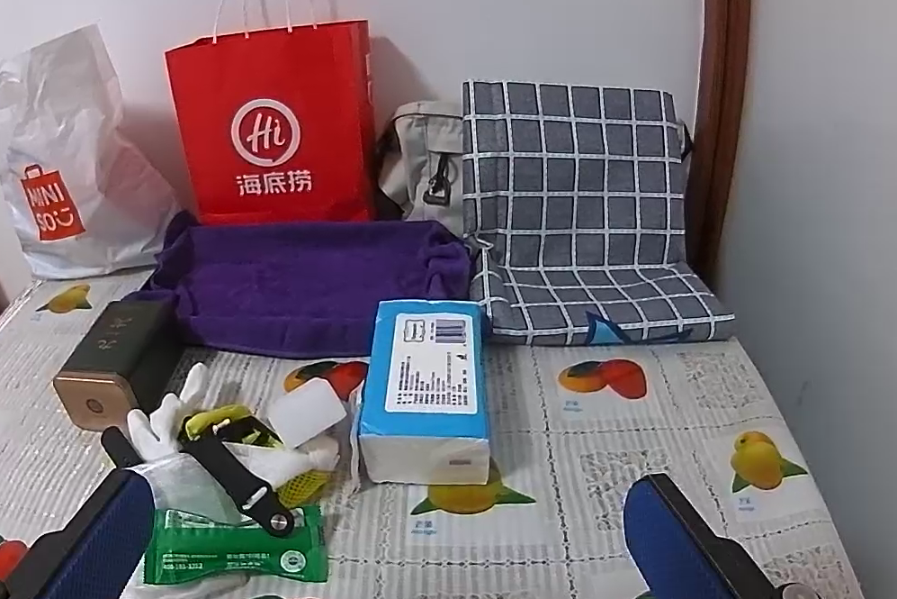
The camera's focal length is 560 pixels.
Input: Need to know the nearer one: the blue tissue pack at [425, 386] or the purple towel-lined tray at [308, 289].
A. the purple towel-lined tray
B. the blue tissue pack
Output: B. the blue tissue pack
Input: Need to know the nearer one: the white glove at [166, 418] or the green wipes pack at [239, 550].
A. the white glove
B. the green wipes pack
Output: B. the green wipes pack
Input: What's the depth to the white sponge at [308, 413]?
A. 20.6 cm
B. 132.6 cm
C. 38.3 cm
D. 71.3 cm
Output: C. 38.3 cm
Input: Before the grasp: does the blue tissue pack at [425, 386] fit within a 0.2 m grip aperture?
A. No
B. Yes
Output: B. Yes
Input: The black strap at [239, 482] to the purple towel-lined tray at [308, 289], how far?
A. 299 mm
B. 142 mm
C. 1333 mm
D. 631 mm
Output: A. 299 mm
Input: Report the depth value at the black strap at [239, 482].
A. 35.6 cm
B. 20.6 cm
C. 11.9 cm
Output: A. 35.6 cm
